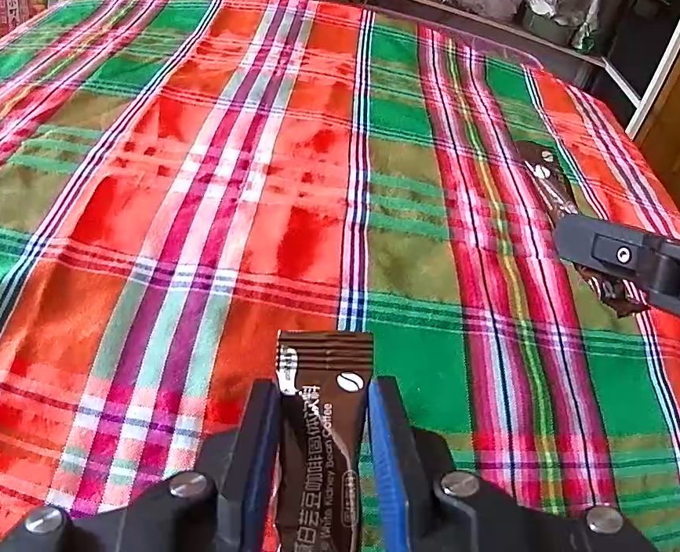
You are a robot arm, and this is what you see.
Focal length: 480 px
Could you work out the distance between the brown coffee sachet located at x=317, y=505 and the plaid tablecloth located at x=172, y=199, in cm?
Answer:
Approximately 15.8 cm.
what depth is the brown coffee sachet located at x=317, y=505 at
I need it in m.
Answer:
Approximately 0.095 m.
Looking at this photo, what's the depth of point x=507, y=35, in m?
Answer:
Approximately 1.096 m.
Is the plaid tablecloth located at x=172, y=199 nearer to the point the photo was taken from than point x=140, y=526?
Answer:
No.
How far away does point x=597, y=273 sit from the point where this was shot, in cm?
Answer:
Approximately 16.3 cm.
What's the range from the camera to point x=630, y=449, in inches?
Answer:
Approximately 6.6 in.
